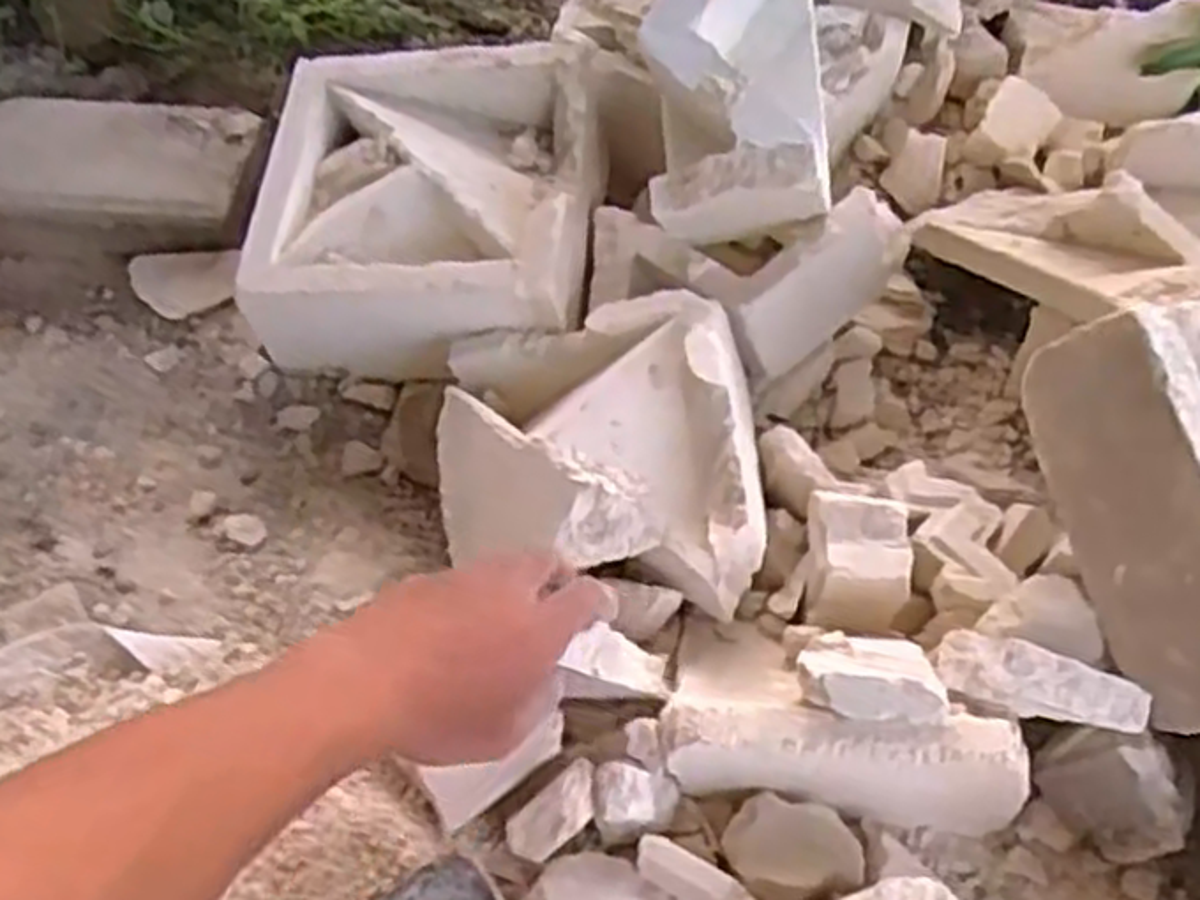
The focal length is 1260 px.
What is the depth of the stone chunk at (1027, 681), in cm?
60.6
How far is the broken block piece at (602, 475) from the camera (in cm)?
68.7
